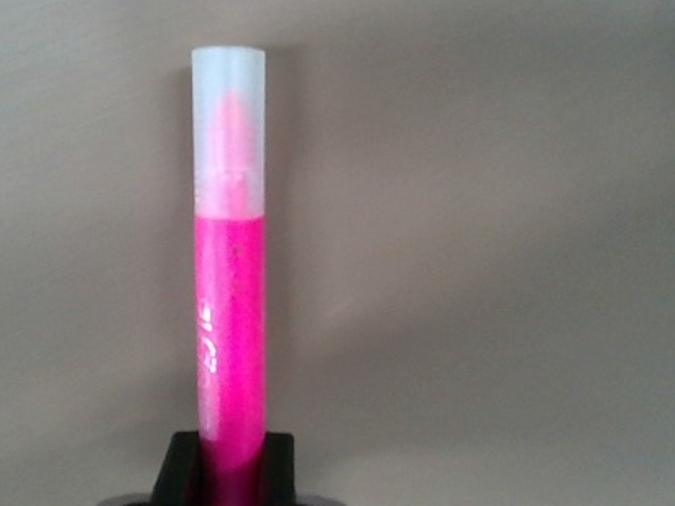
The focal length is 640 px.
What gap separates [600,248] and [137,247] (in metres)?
0.115

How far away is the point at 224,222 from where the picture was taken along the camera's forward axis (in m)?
0.129

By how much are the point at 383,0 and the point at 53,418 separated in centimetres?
13.6

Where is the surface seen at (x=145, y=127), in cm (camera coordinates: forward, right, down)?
(14.5, -4.5, -3.0)

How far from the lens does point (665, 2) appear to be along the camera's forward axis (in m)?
0.145

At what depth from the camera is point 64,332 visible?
160mm

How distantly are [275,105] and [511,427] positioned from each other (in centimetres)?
10.7

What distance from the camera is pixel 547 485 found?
0.185 metres

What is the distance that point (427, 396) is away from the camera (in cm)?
17.3

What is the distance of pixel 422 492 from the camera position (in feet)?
0.599

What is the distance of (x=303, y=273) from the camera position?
159mm

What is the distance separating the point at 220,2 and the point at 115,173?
4.7 cm

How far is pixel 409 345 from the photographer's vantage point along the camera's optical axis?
168 mm

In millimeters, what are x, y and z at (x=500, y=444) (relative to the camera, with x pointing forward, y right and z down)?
(179, 44, 52)

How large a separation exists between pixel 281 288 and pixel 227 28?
2.49 inches

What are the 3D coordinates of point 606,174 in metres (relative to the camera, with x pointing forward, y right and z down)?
(0.157, 0.064, -0.019)

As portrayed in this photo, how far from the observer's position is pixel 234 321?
13.2 cm

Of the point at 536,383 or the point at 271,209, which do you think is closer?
the point at 271,209

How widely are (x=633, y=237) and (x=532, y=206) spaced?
0.027 m

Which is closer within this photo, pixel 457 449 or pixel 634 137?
pixel 634 137
